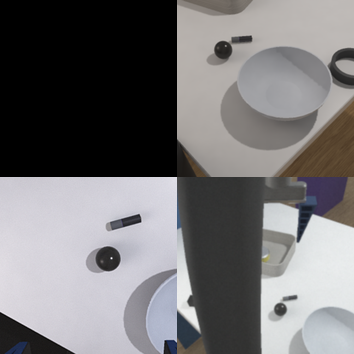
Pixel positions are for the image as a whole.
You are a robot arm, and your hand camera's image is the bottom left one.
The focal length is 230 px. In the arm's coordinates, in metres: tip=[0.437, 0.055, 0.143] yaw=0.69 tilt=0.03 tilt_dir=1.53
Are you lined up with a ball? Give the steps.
Ball: at (108, 258)
Going straight down, the gripper lands at: (103, 255)
Error right in the image ≈ 0.008 m
Error up in the image ≈ -0.005 m
Image right, in the arm's axes = (cos(yaw), sin(yaw)) = (cos(0.69), sin(0.69)) = (0.771, 0.637)
Image up, in the arm's axes = (-sin(yaw), cos(yaw)) = (-0.637, 0.771)
Move = error right × image right + error up × image up = 0.008 × (0.771, 0.637) + (-0.005) × (-0.637, 0.771) = (0.009, 0.001) m
Goal = tip + move = (0.437, 0.055) + (0.009, 0.001) = (0.446, 0.056) m
Length of the move = √(0.009² + 0.001²) = 0.009 m
Lined up (within 0.02 m)? 0.009 < 0.02, so yes
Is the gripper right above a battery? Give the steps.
Battery: at (125, 222)
Going straight down, the gripper lands at: (103, 255)
Error right in the image ≈ 0.036 m
Error up in the image ≈ 0.048 m
Image right, in the arm's axes = (cos(yaw), sin(yaw)) = (cos(0.69), sin(0.69)) = (0.771, 0.637)
Image up, in the arm's axes = (-sin(yaw), cos(yaw)) = (-0.637, 0.771)
Move = error right × image right + error up × image up = 0.036 × (0.771, 0.637) + 0.048 × (-0.637, 0.771) = (-0.003, 0.060) m
Goal = tip + move = (0.437, 0.055) + (-0.003, 0.060) = (0.434, 0.115) m
Length of the move = √((-0.003)² + 0.060²) = 0.060 m
Lined up (within 0.02 m)? 0.060 ≥ 0.02, so no
